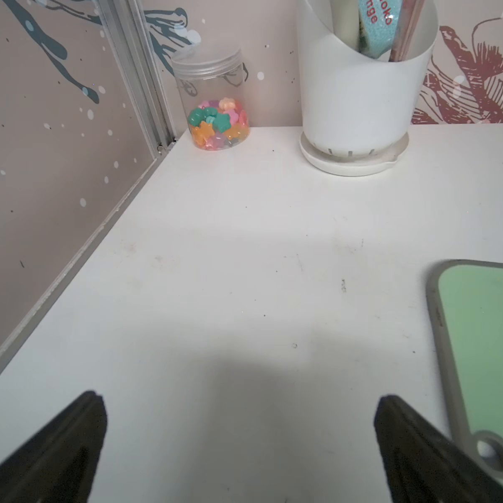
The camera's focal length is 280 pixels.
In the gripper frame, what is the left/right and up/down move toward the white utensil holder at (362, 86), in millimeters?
105mm right, 95mm up.
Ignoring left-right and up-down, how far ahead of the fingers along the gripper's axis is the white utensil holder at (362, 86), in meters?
0.220m.
